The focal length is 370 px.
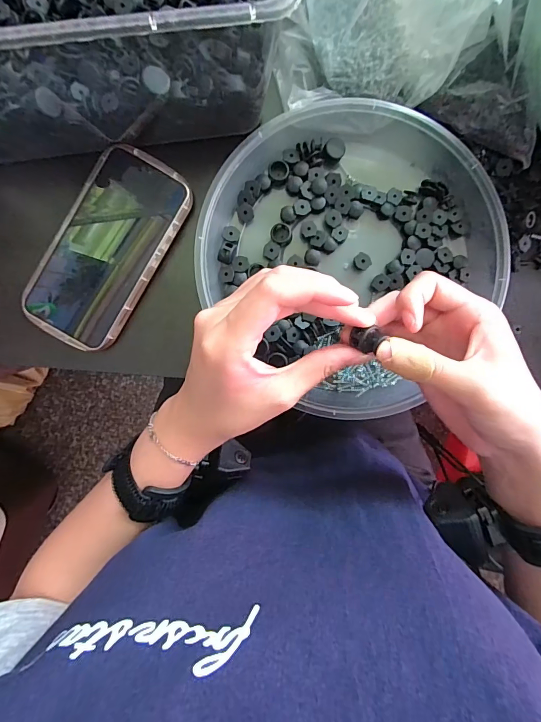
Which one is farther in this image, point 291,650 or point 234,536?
point 234,536

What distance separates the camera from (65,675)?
0.540 ft

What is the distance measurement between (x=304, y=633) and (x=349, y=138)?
0.34m

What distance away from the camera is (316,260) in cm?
30.2

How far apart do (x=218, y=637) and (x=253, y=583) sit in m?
0.03

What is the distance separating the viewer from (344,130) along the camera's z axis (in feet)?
0.97

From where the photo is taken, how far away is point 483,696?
6.02 inches

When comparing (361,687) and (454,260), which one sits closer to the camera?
(361,687)

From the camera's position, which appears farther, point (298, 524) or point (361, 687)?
point (298, 524)

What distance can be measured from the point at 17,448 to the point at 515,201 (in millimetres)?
1238

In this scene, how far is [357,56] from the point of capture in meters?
0.26

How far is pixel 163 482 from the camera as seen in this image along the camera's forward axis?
0.27m

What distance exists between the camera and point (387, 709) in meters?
0.15

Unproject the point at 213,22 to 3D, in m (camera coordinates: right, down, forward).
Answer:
(-0.026, -0.154, 0.160)

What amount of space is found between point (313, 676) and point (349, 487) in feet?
0.43

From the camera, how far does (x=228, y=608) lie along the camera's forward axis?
7.03 inches

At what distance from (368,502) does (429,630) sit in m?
0.09

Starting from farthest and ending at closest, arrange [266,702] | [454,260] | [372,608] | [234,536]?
[454,260] > [234,536] > [372,608] > [266,702]

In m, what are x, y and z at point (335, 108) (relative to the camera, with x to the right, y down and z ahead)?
(0.050, -0.192, 0.267)

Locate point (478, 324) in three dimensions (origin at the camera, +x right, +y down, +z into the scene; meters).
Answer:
(0.119, -0.021, 0.208)

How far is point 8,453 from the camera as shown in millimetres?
1061

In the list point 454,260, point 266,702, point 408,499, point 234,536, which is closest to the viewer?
point 266,702
